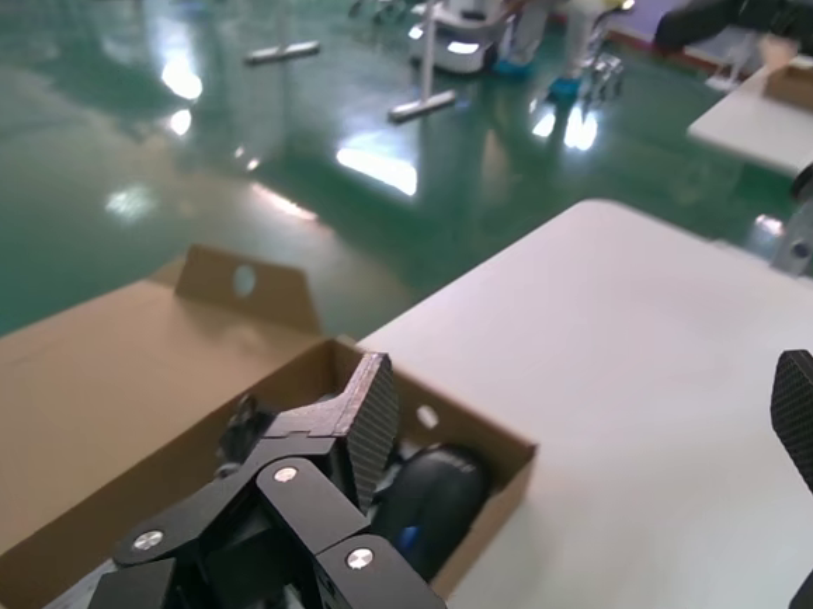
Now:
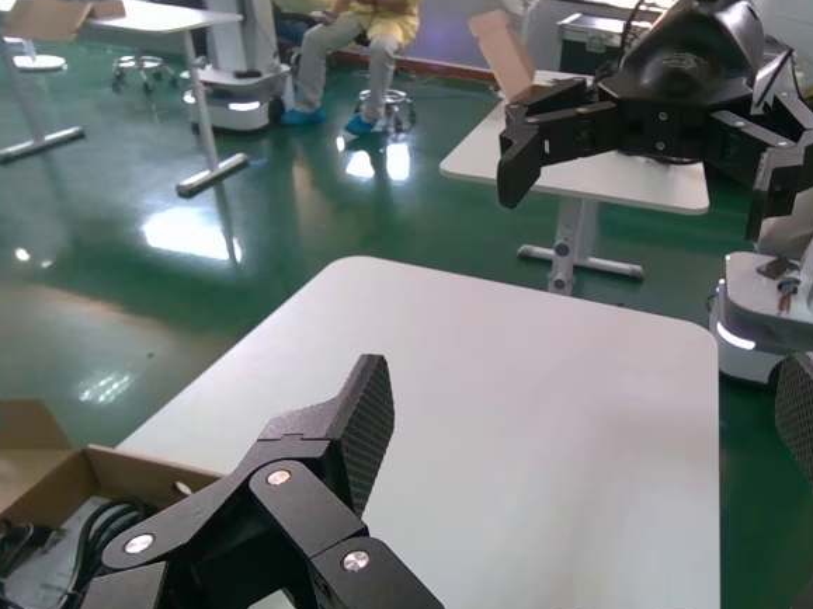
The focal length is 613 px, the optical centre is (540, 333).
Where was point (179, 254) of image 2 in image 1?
[372, 179]
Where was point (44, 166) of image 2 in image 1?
[281, 73]
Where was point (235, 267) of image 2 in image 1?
[421, 200]
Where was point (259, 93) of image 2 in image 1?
[479, 37]
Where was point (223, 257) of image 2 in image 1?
[411, 190]
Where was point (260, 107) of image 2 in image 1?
[477, 51]
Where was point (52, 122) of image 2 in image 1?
[295, 36]
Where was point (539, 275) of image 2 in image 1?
hidden
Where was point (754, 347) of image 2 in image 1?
out of view
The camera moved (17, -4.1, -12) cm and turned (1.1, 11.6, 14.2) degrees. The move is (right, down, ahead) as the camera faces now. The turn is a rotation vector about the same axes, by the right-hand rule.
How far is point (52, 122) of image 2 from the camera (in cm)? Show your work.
In image 1: (295, 36)
Lens distortion: small
With the camera's turn undone = (295, 36) rotated by (-1.1, -11.6, -14.2) degrees = (65, 108)
Parallax in y = 108 - 122 = -14 px
Pixels from centre = 108 - 333 = -225 px
Depth = (focal length * move down - pixels from centre * move ahead) / parallax = (613 * (-4.1) - (-225) * (-12)) / (-14) = (-2513.3 - 2700) / (-14) = -5213.3 / (-14) = 372.4 cm
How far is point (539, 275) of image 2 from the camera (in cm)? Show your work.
In image 1: hidden, so can't triangulate
Depth: about 262.8 cm
